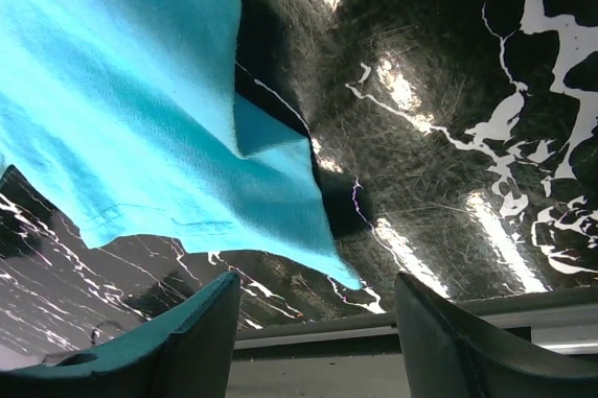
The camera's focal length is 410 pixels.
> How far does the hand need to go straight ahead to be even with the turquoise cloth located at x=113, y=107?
The turquoise cloth located at x=113, y=107 is 5.5 centimetres ahead.
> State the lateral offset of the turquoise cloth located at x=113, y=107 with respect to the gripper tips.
7.7 centimetres to the left to line up with the turquoise cloth located at x=113, y=107.
